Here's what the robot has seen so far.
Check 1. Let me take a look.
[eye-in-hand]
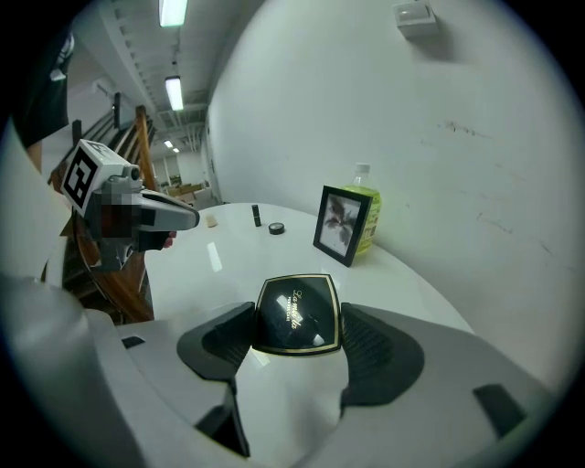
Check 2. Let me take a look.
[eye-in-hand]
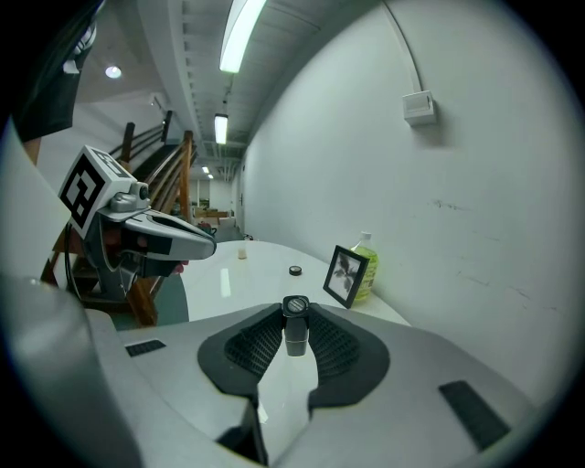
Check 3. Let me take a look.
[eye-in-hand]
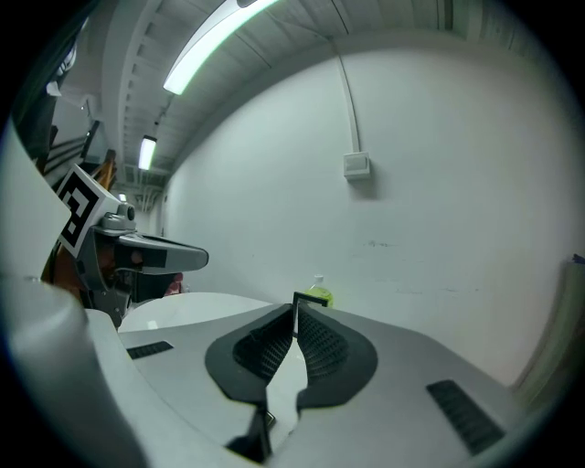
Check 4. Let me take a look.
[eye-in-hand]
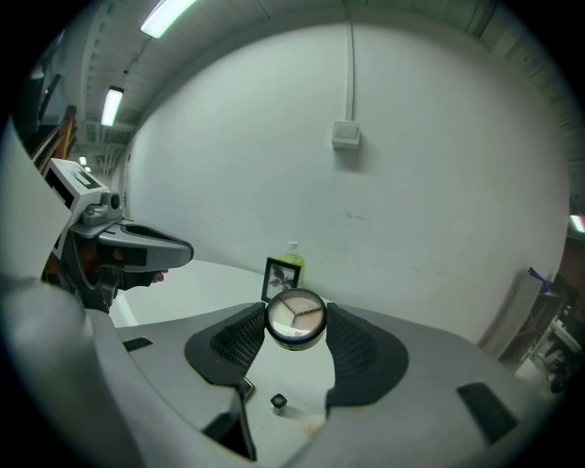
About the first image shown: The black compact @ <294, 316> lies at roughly 9.4 centimeters from the camera.
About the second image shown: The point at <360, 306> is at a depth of 36.6 centimeters.
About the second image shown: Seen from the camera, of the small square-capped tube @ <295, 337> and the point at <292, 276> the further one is the point at <292, 276>.
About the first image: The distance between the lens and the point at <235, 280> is 26.9 centimeters.
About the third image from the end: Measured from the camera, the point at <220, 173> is 390.0 centimeters away.
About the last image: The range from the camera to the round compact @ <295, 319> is 9.4 centimeters.
